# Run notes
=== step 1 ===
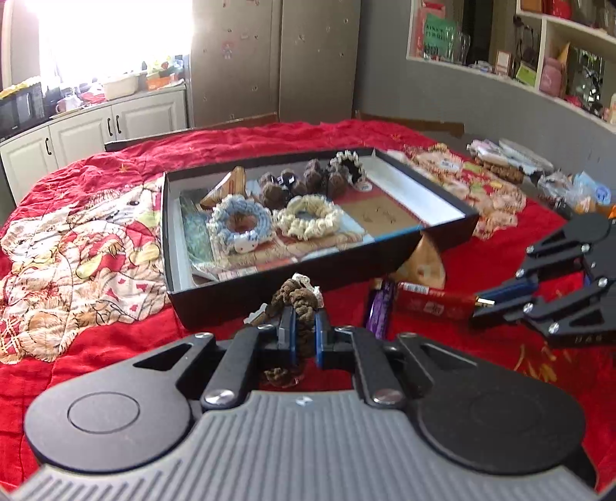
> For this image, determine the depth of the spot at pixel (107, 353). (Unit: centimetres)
Around 16.6 centimeters.
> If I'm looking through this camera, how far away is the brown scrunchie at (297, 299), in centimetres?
About 16.2 centimeters from the camera.
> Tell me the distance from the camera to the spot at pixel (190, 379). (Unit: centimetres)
Roughly 6.9 centimeters from the viewpoint.
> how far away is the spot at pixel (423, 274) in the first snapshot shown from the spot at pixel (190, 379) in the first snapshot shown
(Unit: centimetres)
Around 20.3 centimeters.
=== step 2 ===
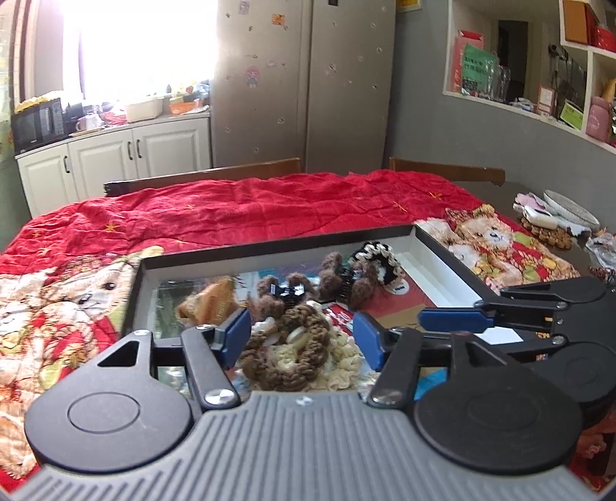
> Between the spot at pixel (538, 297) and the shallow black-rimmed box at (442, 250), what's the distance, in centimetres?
roughly 15.8 centimeters
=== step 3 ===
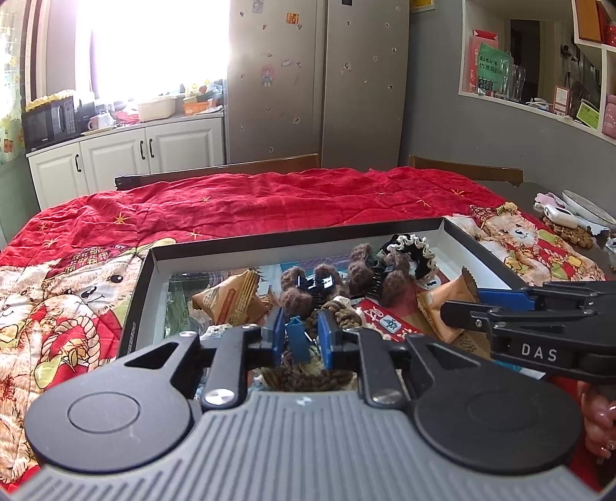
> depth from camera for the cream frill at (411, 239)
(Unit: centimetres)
Roughly 23.7 centimeters from the viewpoint.
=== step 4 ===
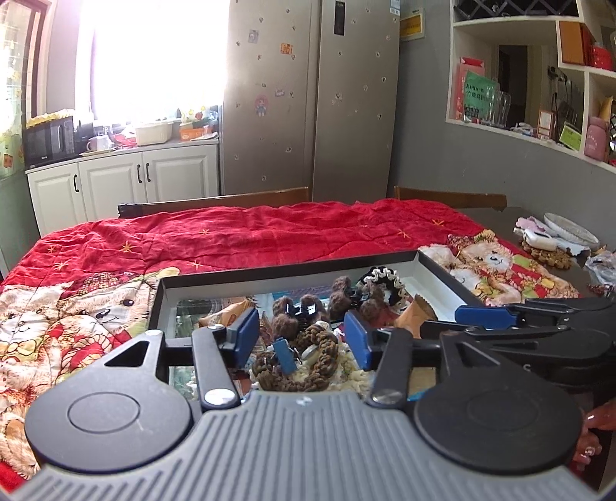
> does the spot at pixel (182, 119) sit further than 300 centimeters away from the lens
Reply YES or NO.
NO.
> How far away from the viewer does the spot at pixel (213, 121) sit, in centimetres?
162.0 centimeters.
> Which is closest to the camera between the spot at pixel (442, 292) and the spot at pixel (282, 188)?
That's the spot at pixel (442, 292).
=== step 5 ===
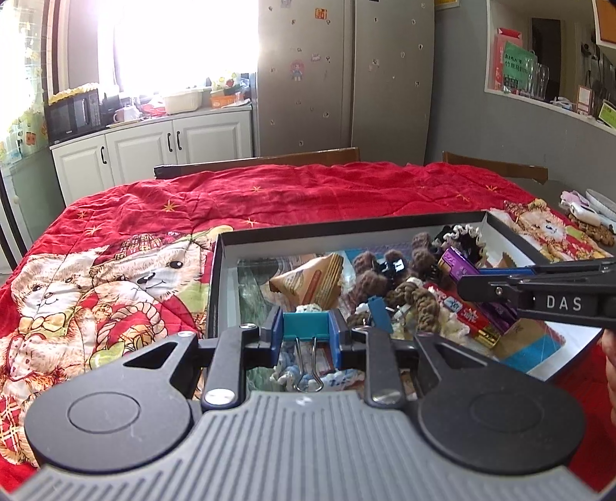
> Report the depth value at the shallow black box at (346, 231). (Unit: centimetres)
Roughly 28.2 centimeters from the viewpoint.
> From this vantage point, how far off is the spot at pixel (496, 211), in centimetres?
That's 38.6 centimeters.
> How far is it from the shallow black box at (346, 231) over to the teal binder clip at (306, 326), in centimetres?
Straight line: 15.4 centimeters.
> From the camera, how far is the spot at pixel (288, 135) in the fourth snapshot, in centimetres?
I'd estimate 131.1 centimeters.
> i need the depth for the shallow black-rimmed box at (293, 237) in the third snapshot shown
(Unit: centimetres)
Its depth is about 27.1 centimeters.
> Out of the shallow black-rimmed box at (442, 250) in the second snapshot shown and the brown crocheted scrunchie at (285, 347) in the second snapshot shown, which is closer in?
It looks like the brown crocheted scrunchie is nearer.
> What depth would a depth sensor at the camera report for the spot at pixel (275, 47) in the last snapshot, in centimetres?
About 103.6 centimeters from the camera.
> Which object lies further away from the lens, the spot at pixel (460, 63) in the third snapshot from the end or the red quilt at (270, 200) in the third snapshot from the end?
The farther one is the spot at pixel (460, 63) in the third snapshot from the end.
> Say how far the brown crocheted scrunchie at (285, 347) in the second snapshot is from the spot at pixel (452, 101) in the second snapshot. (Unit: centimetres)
approx 132.7 centimeters
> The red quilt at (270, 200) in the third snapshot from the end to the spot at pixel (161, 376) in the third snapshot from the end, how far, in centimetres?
The distance is about 35.1 centimeters.
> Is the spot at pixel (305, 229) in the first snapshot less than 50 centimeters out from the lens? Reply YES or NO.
YES.
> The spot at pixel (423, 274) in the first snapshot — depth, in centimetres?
Around 22.4 centimeters.
